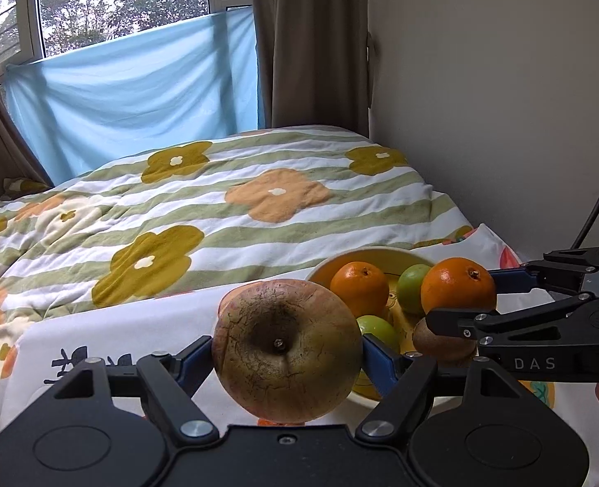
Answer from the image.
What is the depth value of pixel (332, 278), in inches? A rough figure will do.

It's roughly 12 inches from the lens.

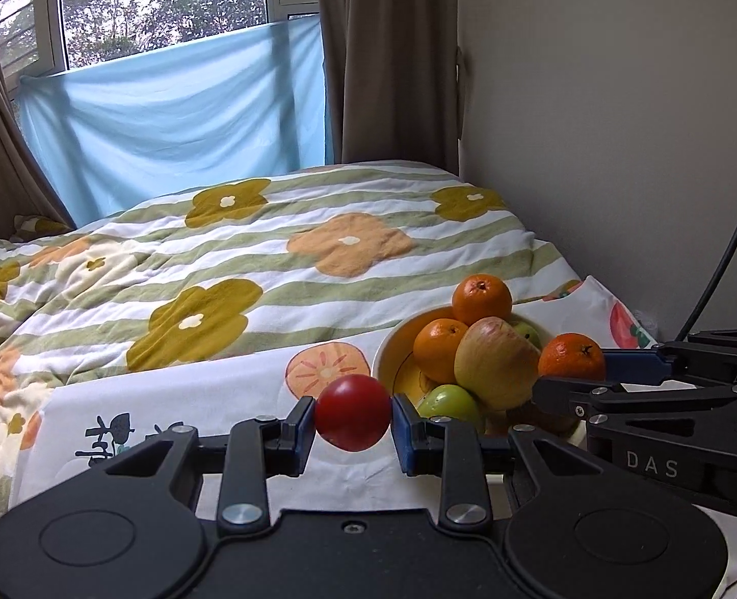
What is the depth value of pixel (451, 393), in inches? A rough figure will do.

It's roughly 11 inches from the lens.

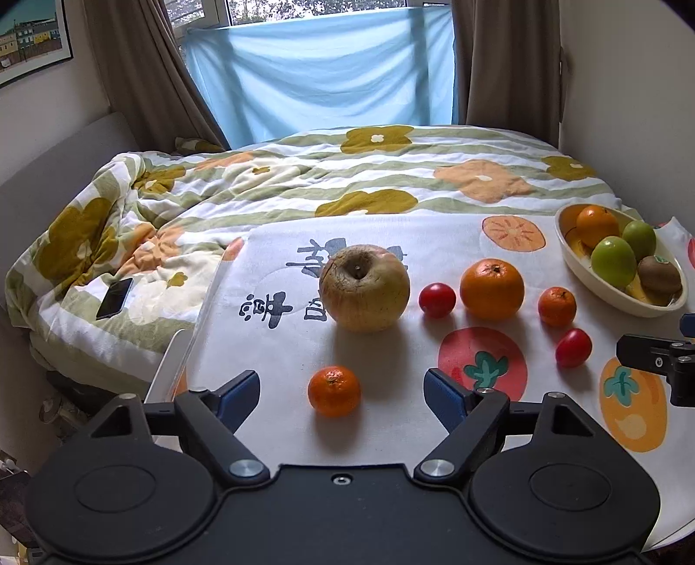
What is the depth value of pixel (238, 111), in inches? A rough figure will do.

It's roughly 55 inches from the lens.

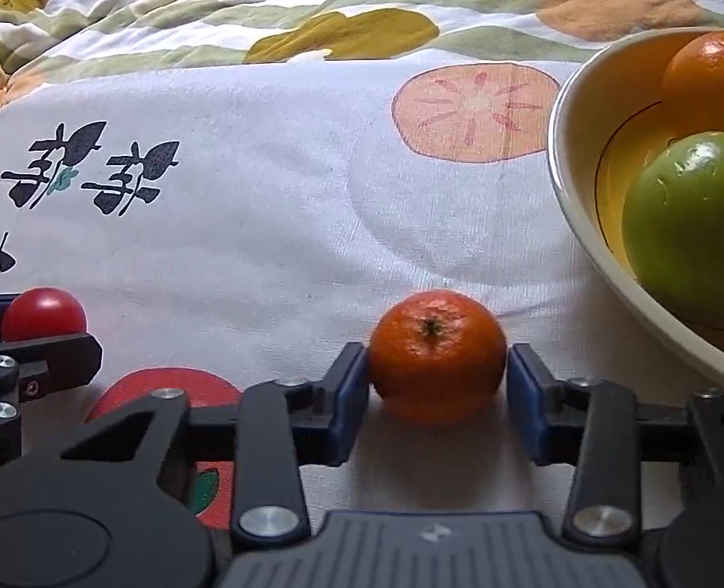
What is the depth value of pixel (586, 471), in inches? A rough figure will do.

It's roughly 3 inches from the lens.

